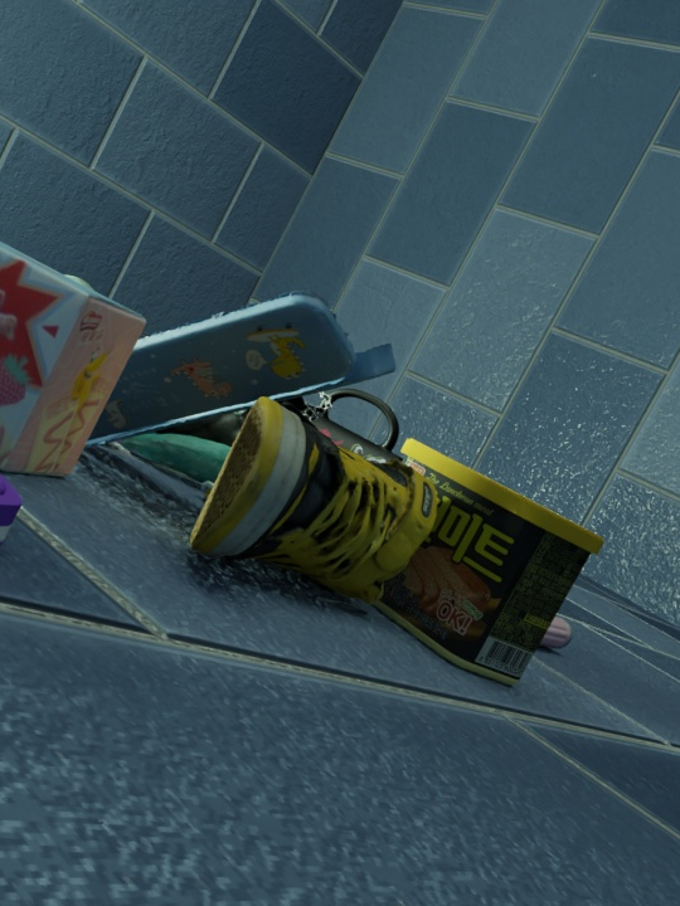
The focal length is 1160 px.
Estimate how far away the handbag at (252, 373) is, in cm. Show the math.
Opposite edges: (154, 402), (352, 346)
Physical size across the view ≈ 16.8 cm
Size in pixels = sqrt((352 - 154)^2 + (402 - 346)^2) = 206 px
Depth = focal length * physical size / size in pixels = 1160 * 16.8 / 206 = 94.6 cm
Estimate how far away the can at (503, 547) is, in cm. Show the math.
Opposite edges: (400, 447), (599, 551)
Physical size across the view ≈ 13.7 cm
Size in pixels = sqrt((599 - 400)^2 + (551 - 447)^2) = 225 px
Depth = focal length * physical size / size in pixels = 1160 * 13.7 / 225 = 70.6 cm
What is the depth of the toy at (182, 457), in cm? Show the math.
Opposite edges: (121, 440), (221, 468)
Physical size across the view ≈ 7.7 cm
Size in pixels = sqrt((221 - 121)^2 + (468 - 440)^2) = 104 px
Depth = focal length * physical size / size in pixels = 1160 * 7.7 / 104 = 85.9 cm
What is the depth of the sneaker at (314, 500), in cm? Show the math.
Opposite edges: (222, 464), (411, 557)
Physical size across the view ≈ 11.3 cm
Size in pixels = sqrt((411 - 222)^2 + (557 - 464)^2) = 211 px
Depth = focal length * physical size / size in pixels = 1160 * 11.3 / 211 = 62.1 cm
